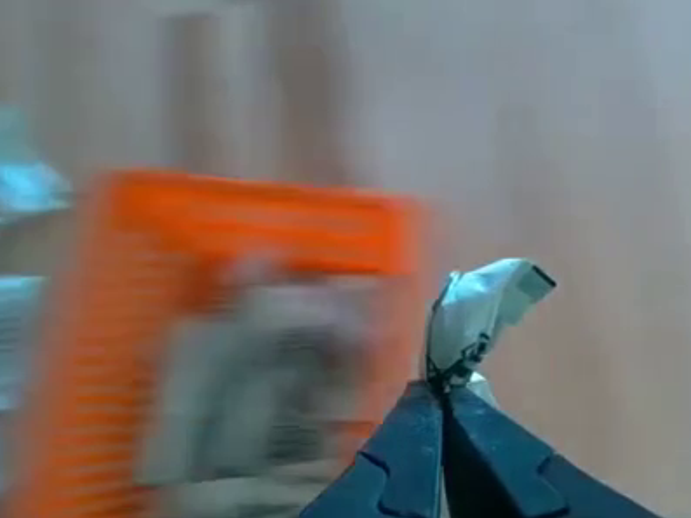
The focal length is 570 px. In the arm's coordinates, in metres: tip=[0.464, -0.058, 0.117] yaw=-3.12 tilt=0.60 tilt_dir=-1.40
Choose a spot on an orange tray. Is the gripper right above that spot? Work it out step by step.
Orange tray: at (235, 228)
Where the gripper would land: (447, 422)
Offset right in the picture ≈ -0.078 m
Offset up in the picture ≈ 0.071 m
Picture right, in the arm's axes = (cos(yaw), sin(yaw)) = (cos(-3.12), sin(-3.12)) = (-1.000, -0.022)
Picture up, in the arm's axes = (-sin(yaw), cos(yaw)) = (0.022, -1.000)
Move = offset right × picture right + offset up × picture up = -0.078 × (-1.000, -0.022) + 0.071 × (0.022, -1.000) = (0.080, -0.069) m
Goal = tip + move = (0.464, -0.058) + (0.080, -0.069) = (0.544, -0.127) m
Length of the move = √(0.080² + (-0.069)²) = 0.106 m
Lined up (within 0.02 m)? 0.106 ≥ 0.02, so no
